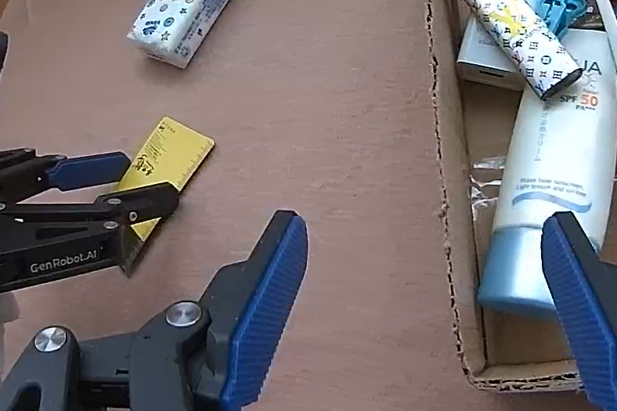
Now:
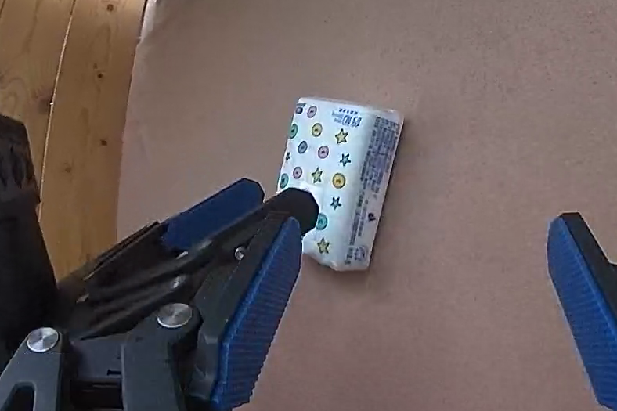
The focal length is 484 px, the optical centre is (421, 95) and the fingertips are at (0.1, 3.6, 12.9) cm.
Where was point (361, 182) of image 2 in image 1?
[202, 5]
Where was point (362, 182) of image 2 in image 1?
[202, 5]
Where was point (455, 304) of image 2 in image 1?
[237, 89]
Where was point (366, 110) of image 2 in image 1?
out of view
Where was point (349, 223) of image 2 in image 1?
[186, 27]
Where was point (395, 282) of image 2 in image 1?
[202, 80]
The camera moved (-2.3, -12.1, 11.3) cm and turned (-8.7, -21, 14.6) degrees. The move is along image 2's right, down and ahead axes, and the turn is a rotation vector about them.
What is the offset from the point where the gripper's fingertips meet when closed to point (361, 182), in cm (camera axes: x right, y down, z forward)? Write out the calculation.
Match in image 1: (202, 5)
Lens distortion: large, but it mostly cancels out here
Without the rotation = (202, 5) rotated by (8.7, 21, -14.6) degrees = (365, -27)
Disparity in y = -27 − 182 = -209 px
Pixels from centre = -27 − 95 = -122 px
Depth = (focal length × move down − pixels from centre × move ahead) ÷ disparity = (484 × (-12.1) − (-122) × 11.3) ÷ (-209) = (-5856.4 − (-1378.6)) ÷ (-209) = -4477.8 ÷ (-209) = 21.4 cm
Right of the camera = (x − centre x) × depth ÷ focal length = (361 − 421) × 21.4 ÷ 484 = -2.7 cm
Down from the camera = (y − centre y) × depth ÷ focal length = (182 − 95) × 21.4 ÷ 484 = 3.8 cm
Offset = (right, down, depth) − fingertips = (-2.7, 3.8, 21.4) − (0.1, 3.6, 12.9) = (-2.8, 0.2, 8.5) cm
Between the fingers? no
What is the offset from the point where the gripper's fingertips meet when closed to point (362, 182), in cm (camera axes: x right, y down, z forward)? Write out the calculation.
Match in image 1: (202, 5)
Lens distortion: large, but it mostly cancels out here
Without the rotation = (202, 5) rotated by (8.7, 21, -14.6) degrees = (365, -27)
Disparity in y = -27 − 182 = -209 px
Pixels from centre = -27 − 95 = -122 px
Depth = (focal length × move down − pixels from centre × move ahead) ÷ disparity = (484 × (-12.1) − (-122) × 11.3) ÷ (-209) = (-5856.4 − (-1378.6)) ÷ (-209) = -4477.8 ÷ (-209) = 21.4 cm
Right of the camera = (x − centre x) × depth ÷ focal length = (362 − 421) × 21.4 ÷ 484 = -2.6 cm
Down from the camera = (y − centre y) × depth ÷ focal length = (182 − 95) × 21.4 ÷ 484 = 3.8 cm
Offset = (right, down, depth) − fingertips = (-2.6, 3.8, 21.4) − (0.1, 3.6, 12.9) = (-2.7, 0.2, 8.5) cm
Between the fingers? no
